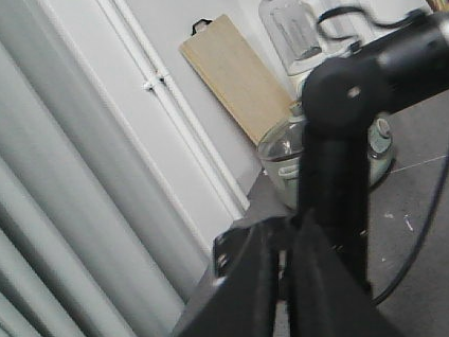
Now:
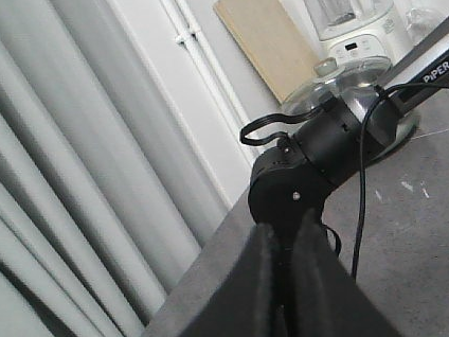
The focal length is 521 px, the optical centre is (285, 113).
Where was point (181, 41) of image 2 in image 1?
[150, 88]
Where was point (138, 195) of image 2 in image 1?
[115, 254]
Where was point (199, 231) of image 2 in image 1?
[181, 285]
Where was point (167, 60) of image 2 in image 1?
[137, 109]
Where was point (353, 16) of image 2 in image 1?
[319, 50]
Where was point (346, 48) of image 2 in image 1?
hidden
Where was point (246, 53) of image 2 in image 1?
[216, 94]
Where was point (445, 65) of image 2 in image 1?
moved
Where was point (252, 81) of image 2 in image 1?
[224, 121]
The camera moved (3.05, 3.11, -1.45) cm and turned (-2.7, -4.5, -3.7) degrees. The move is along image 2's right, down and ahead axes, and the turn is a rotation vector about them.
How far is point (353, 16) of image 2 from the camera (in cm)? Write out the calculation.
Same point in image 1: (319, 50)
Lens distortion: small
Without the rotation = (319, 50) rotated by (2.7, 4.5, 3.7) degrees = (366, 28)
Shift in x = 366 - 353 = 13 px
Pixels from centre = 366 - 285 = 81 px
Depth = (focal length * move right - pixels from centre * move ahead) / shift = (521 * 3.05 - 81 * (-1.45)) / 13 = (1589.05 - (-117.45)) / 13 = 1706.5 / 13 = 131.3 cm
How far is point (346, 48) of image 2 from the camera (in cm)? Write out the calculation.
Same point in image 1: hidden, so can't triangulate
Estimated depth ~ 126.8 cm
